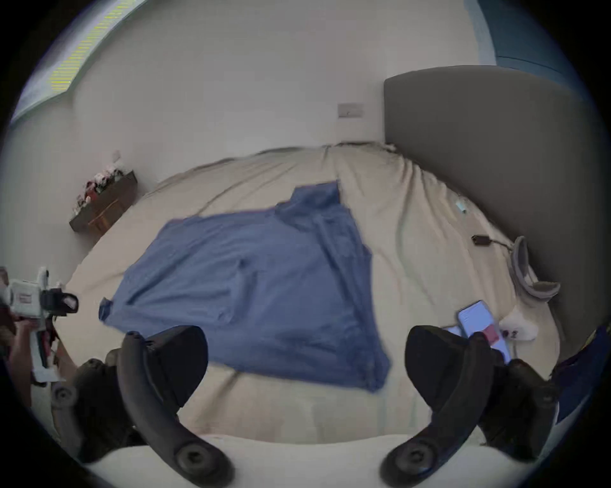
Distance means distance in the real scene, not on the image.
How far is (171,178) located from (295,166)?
3.840ft

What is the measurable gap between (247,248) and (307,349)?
27.0 cm

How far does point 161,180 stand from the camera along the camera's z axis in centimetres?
127.5

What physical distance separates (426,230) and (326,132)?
1068 millimetres

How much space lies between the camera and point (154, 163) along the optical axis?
115.2 cm

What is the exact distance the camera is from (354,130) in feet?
3.61

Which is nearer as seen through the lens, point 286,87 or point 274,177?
point 274,177

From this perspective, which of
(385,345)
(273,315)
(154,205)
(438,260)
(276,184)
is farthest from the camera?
(154,205)

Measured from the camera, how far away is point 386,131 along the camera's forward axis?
1035 mm

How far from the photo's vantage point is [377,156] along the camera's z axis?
87.6 cm

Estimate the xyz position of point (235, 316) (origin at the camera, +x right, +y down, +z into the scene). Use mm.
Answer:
(-120, 125, 284)

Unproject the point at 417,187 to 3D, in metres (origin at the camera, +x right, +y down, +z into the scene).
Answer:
(0.411, -0.208, 0.562)

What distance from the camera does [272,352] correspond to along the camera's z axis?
0.766 feet

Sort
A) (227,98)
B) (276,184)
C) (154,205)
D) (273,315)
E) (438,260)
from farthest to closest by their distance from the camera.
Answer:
(227,98)
(154,205)
(276,184)
(438,260)
(273,315)

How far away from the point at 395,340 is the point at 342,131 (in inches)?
51.55

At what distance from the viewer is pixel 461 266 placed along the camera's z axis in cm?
29.3

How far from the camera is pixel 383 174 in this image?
675 mm

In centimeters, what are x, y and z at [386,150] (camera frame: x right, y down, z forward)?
(51.6, -60.0, 98.3)

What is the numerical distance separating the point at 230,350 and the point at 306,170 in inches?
29.59

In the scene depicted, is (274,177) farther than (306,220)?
Yes

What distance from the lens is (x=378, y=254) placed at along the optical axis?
356 mm

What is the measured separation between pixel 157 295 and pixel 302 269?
358 mm

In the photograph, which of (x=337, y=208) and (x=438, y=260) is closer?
(x=438, y=260)
